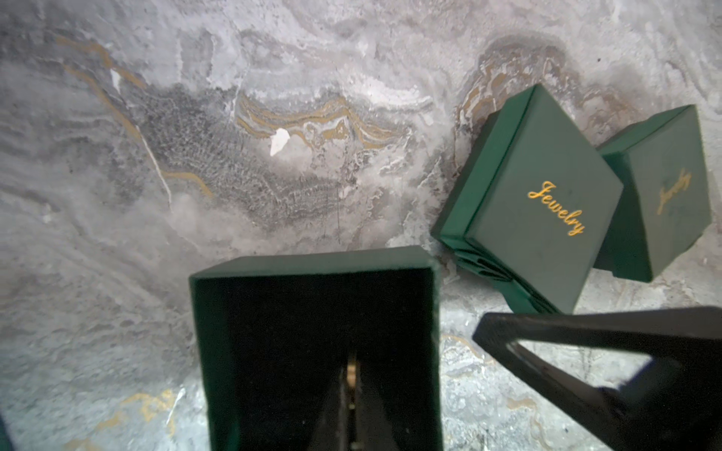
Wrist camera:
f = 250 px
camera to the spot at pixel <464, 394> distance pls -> The depth is 16.0 cm.
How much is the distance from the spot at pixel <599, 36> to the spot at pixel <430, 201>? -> 18.6 cm or so.
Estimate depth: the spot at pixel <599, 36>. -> 18.5 cm, roughly.
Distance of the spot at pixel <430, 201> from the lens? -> 14.4 cm from the camera.
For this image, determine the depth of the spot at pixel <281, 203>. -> Roughly 11.7 cm.
